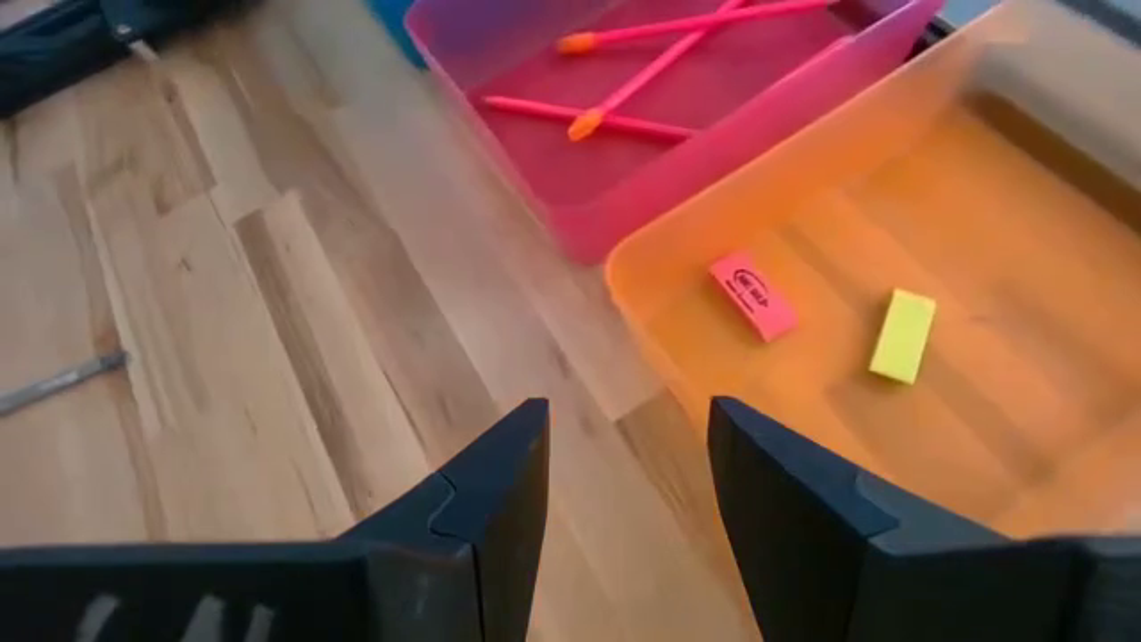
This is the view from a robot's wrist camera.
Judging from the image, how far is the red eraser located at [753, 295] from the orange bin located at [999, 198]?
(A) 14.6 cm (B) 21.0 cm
(A) 14.6 cm
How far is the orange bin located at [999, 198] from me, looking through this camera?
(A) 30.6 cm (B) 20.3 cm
(A) 30.6 cm
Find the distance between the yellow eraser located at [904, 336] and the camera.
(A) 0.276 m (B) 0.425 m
(A) 0.276 m
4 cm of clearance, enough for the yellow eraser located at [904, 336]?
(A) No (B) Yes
(B) Yes
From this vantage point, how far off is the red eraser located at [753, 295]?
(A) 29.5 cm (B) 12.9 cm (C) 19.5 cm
(A) 29.5 cm
